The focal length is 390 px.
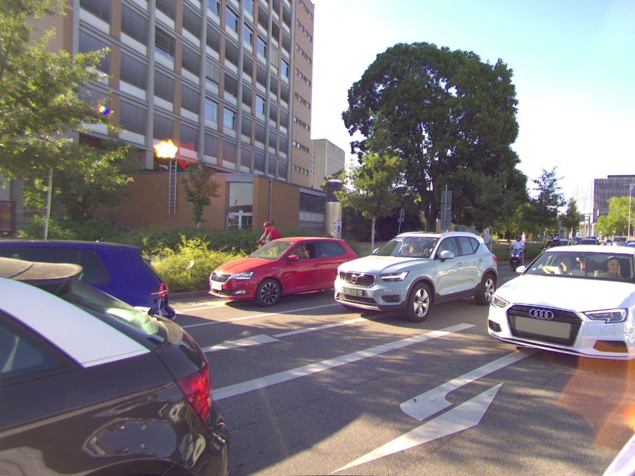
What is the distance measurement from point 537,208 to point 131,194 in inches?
1231

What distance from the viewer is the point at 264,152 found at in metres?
52.5

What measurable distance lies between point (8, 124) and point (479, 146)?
102 feet

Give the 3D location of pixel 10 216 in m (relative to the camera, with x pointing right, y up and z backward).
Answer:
(-18.87, 1.28, -25.14)

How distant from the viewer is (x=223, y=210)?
28159 millimetres

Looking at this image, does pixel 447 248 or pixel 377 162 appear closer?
pixel 447 248

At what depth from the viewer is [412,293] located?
22.5 ft

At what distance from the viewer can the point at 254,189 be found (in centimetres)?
2743

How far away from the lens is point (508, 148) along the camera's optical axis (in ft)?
107

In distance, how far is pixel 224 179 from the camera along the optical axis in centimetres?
2809

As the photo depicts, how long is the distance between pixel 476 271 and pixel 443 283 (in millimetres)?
1343

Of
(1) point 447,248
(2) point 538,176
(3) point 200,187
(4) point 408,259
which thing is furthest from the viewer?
(2) point 538,176

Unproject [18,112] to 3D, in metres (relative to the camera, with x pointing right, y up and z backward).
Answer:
(-5.60, 2.26, -7.64)

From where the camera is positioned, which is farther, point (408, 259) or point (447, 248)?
point (447, 248)

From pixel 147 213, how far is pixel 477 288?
88.3 feet

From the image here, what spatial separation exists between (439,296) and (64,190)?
26224 millimetres

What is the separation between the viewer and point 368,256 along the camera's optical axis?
25.7 ft

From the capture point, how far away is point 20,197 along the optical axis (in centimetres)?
2973

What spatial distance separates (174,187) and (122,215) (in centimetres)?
490

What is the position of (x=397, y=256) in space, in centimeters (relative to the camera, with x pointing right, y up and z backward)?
(156, -34, -756)

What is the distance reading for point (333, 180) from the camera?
22.4m

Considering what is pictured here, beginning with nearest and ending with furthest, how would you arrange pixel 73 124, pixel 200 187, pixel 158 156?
pixel 73 124
pixel 200 187
pixel 158 156

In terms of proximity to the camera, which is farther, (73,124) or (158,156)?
(158,156)
